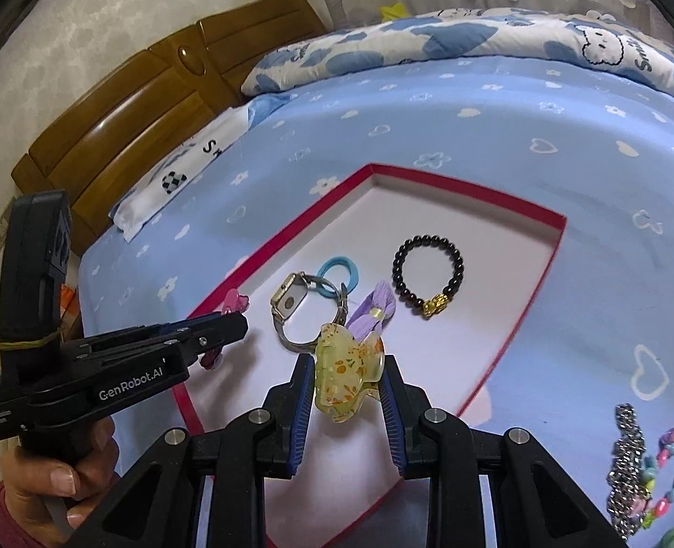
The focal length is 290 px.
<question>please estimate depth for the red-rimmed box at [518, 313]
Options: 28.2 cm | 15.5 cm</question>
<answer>15.5 cm</answer>
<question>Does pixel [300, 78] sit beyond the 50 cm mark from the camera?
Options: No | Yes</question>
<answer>Yes</answer>
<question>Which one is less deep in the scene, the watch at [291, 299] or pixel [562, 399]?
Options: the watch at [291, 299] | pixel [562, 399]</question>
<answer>pixel [562, 399]</answer>
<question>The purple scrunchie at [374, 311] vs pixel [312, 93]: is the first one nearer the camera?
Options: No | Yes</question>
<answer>Yes</answer>
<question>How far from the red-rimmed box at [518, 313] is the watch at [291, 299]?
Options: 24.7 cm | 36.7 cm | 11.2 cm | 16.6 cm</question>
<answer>16.6 cm</answer>
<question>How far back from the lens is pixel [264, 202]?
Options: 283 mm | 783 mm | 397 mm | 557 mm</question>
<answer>397 mm</answer>
